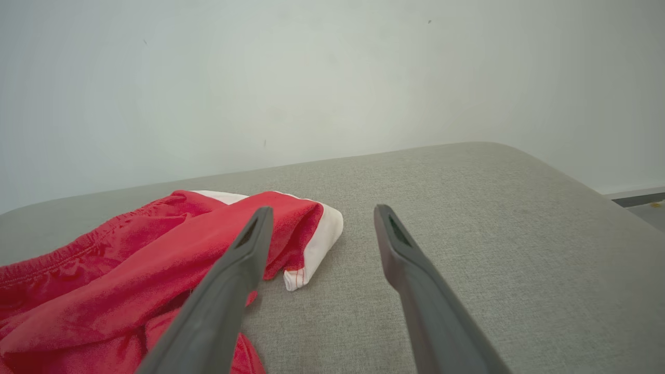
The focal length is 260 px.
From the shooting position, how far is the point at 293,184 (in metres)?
0.372

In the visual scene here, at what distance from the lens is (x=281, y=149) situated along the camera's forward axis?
60.5 centimetres

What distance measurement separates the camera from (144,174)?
62.9 centimetres

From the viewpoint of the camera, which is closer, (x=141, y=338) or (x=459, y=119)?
(x=141, y=338)

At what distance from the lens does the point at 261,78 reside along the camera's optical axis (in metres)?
0.530

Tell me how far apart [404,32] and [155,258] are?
55.4 cm

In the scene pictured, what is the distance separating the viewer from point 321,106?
0.558 m

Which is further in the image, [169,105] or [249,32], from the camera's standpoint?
[169,105]

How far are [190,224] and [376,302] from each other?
0.175 metres

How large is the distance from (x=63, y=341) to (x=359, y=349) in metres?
0.203

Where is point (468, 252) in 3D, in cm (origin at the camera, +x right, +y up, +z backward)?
(12.2, -4.1, -22.9)

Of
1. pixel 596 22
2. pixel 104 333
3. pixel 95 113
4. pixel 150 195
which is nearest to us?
pixel 104 333

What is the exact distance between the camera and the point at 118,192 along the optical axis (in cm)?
43.4

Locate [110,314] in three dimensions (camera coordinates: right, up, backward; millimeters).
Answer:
(-158, -77, -176)

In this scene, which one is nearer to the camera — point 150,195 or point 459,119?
point 150,195

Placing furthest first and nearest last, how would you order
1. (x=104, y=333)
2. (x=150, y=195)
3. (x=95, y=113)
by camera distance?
1. (x=95, y=113)
2. (x=150, y=195)
3. (x=104, y=333)

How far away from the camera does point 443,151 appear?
0.426m

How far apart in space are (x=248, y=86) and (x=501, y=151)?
19.58 inches

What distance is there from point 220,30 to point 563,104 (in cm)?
74.6

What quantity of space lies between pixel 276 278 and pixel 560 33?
0.698 metres

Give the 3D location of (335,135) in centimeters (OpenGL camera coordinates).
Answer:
(0.4, 16.3, -58.9)

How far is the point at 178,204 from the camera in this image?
27.8cm

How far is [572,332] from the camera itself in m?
0.162
